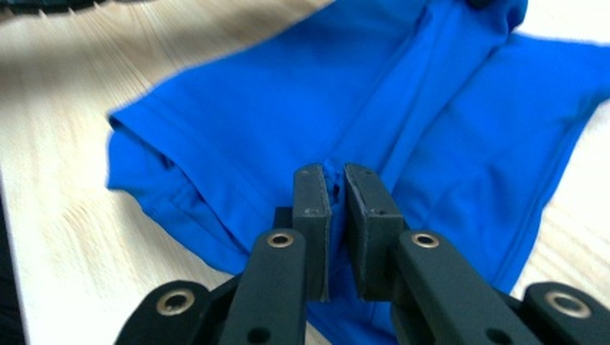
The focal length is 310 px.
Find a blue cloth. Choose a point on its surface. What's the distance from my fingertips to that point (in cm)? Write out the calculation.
Where the fingertips would meet: at (329, 190), depth ≈ 11.2 cm
Blue cloth: at (399, 86), depth ≈ 14.4 cm
Forward = object depth - fingertip depth = 14.4 - 11.2 = 3.2 cm
Right of the fingertips ≈ 3.5 cm
Down from the fingertips ≈ -4.6 cm
Total distance = sqrt(forward^2 + right^2 + down^2) = sqrt(3.2^2 + 3.5^2 + (-4.6)^2) = 6.6 cm
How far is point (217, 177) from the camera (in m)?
0.13
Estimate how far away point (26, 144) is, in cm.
17.1
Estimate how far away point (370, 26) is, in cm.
18.9
